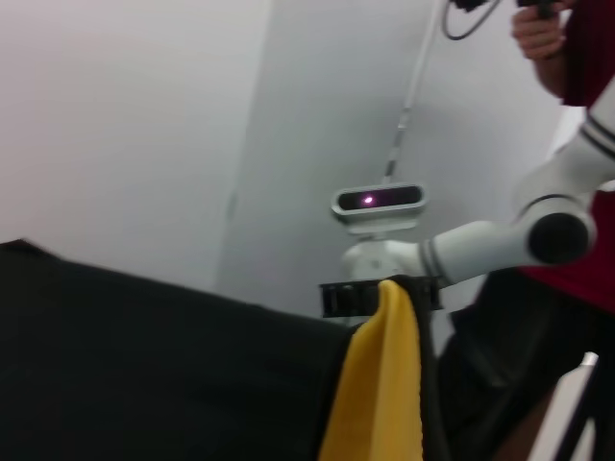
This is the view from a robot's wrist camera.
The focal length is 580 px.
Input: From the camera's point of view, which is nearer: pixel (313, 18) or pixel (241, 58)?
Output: Pretty sure it's pixel (241, 58).
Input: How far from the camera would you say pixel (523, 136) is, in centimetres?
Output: 136.4 cm or so.
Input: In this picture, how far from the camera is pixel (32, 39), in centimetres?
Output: Its depth is about 73.7 cm.
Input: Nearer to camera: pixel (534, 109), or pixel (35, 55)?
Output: That would be pixel (35, 55).
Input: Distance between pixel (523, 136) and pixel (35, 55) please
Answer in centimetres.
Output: My estimate is 105.0 cm.
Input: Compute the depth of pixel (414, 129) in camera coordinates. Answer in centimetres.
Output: Its depth is about 128.8 cm.
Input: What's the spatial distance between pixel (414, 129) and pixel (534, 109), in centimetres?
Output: Best guess: 29.6 cm.
